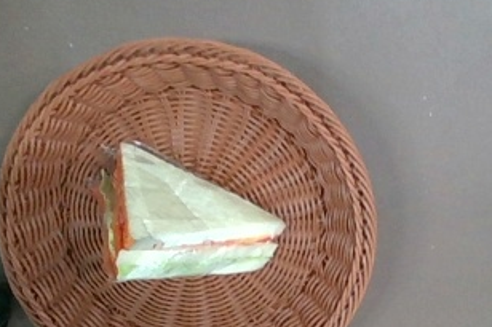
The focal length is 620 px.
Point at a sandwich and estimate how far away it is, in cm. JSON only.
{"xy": [173, 224], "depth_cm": 42.4}
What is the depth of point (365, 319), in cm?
56.0
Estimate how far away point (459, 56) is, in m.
0.49
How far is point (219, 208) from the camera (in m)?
0.47
